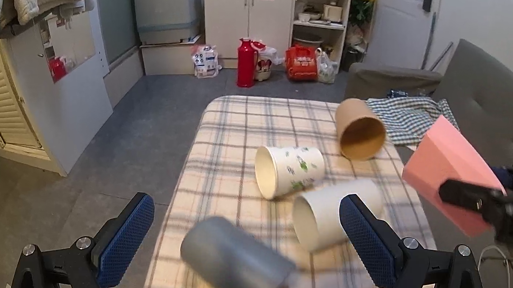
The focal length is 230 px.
If this photo were converted to a disparity image with closer points shown lighter, which would be darker, the patterned cup near 292,168 or the brown paper cup near 361,132?
Answer: the brown paper cup
Suppose the image is mirrored so that its left and right trade places. Is the brown paper cup near 361,132 then on the right or left side?
Answer: left
If the arm drove the camera straight at either of the brown paper cup near 361,132 or the patterned cup near 292,168 at the same speed, which would leave less time to stop before impact?
Answer: the patterned cup
